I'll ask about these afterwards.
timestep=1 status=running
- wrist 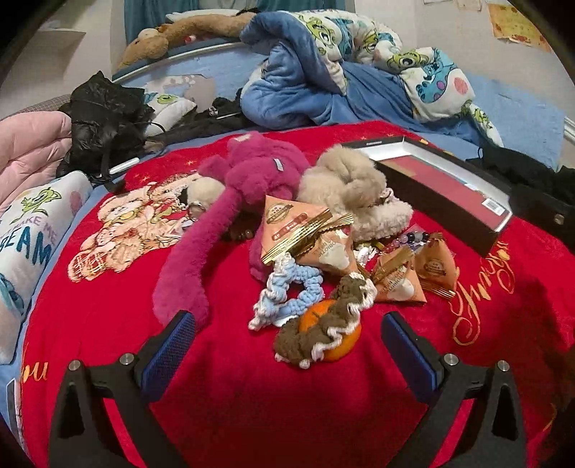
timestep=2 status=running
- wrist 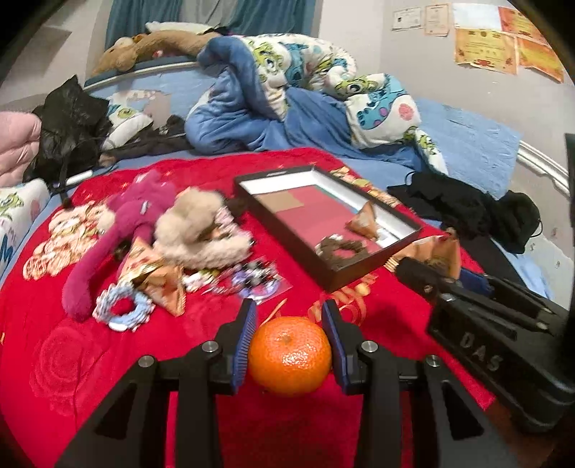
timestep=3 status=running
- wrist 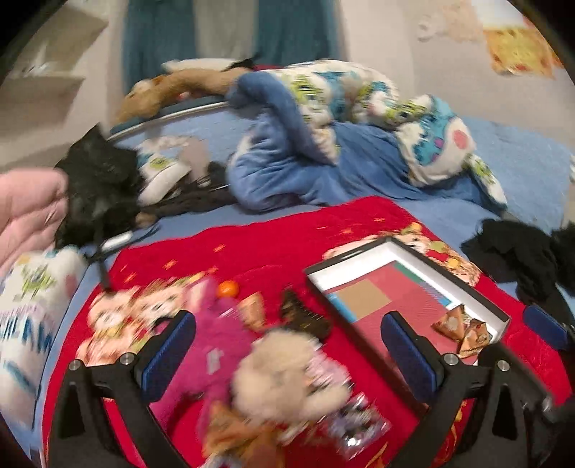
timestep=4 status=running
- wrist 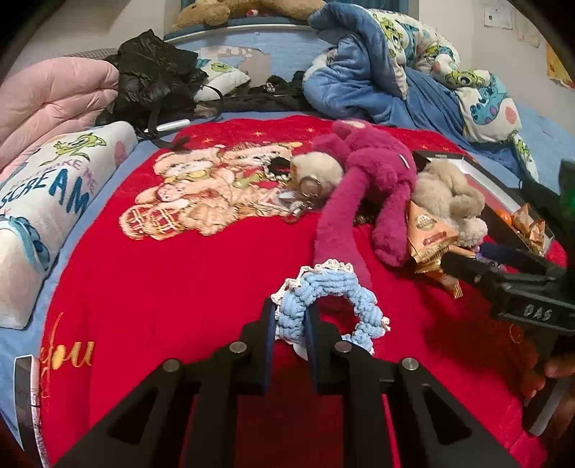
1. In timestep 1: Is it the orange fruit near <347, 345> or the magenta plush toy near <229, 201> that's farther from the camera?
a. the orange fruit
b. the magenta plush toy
b
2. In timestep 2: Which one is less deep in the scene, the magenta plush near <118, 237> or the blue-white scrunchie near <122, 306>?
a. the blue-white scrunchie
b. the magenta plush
a
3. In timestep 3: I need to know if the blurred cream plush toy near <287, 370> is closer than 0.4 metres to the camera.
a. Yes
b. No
a
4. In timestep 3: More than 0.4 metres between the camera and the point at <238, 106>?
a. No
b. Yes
b
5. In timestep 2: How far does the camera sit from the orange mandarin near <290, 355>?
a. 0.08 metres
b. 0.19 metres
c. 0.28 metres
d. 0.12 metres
a
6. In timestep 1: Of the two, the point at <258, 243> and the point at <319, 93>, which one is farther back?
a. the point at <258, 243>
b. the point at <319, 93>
b
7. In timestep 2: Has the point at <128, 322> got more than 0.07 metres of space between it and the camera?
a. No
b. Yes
b
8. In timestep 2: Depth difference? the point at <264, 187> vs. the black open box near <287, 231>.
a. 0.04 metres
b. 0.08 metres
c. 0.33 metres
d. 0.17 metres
d
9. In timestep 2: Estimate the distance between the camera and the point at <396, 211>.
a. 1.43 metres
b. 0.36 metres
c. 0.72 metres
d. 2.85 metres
b
